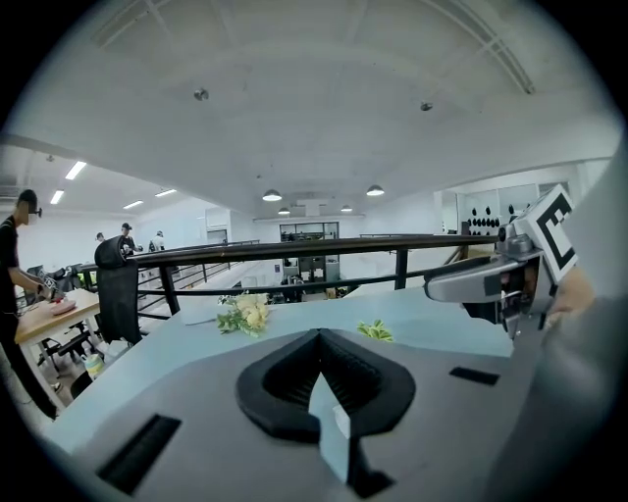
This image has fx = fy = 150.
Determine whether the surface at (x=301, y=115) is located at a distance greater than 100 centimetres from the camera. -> Yes.
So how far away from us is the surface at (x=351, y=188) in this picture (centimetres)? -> 584.9 centimetres.
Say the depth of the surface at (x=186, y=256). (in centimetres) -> 63.5 centimetres.
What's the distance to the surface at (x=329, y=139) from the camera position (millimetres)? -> 3124 millimetres.
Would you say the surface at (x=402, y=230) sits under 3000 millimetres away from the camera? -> No.
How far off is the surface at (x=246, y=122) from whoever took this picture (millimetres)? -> 2242 millimetres.
